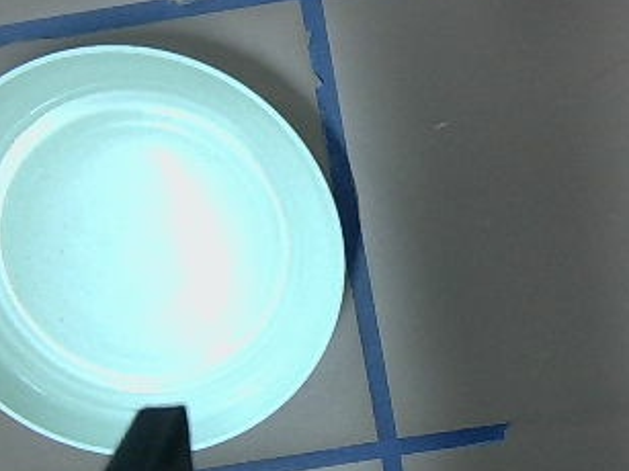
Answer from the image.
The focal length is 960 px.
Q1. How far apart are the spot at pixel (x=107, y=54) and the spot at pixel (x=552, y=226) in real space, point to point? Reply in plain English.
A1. About 22.1 centimetres.

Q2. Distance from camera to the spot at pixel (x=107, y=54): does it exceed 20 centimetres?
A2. yep

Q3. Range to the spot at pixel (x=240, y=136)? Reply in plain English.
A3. About 44.4 centimetres from the camera.

